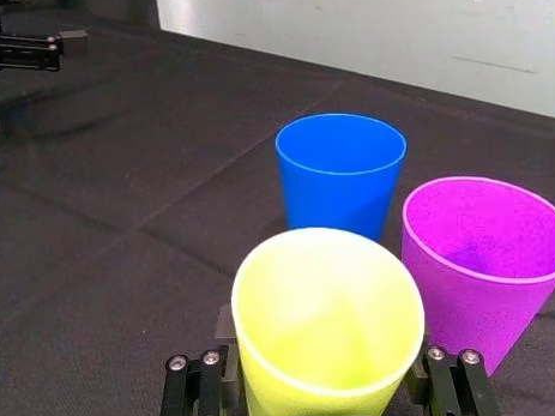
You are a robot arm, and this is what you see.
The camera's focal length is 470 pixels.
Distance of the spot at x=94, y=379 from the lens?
21.8 centimeters
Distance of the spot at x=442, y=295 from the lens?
16.7 centimeters
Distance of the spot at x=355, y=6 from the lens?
78.2 centimeters
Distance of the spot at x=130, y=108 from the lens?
46.8 centimeters
